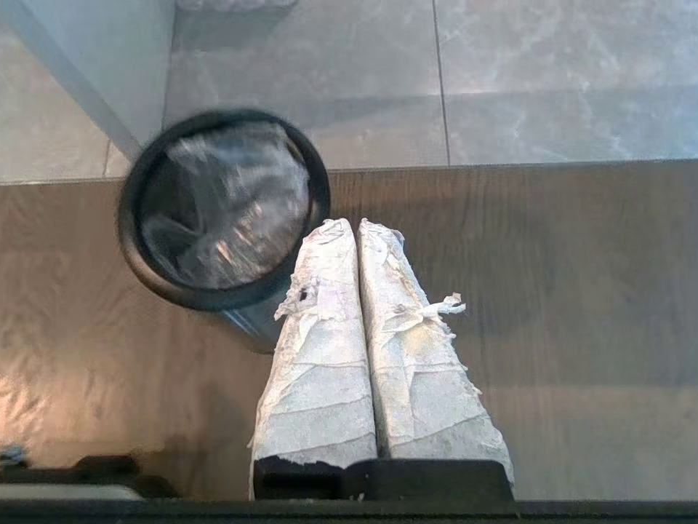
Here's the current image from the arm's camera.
### How far away from the viewer does the surface at column 484, row 370 sit? A rough figure will do.
approx. 72 centimetres

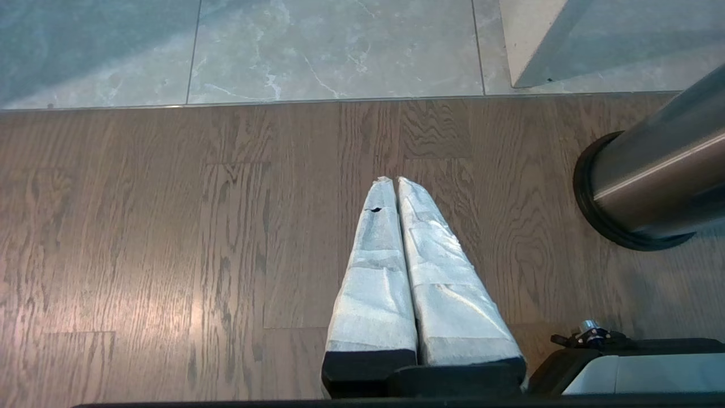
### How far away from the viewer does the surface at column 24, row 225 sit? A rough figure will do.
approx. 68 centimetres

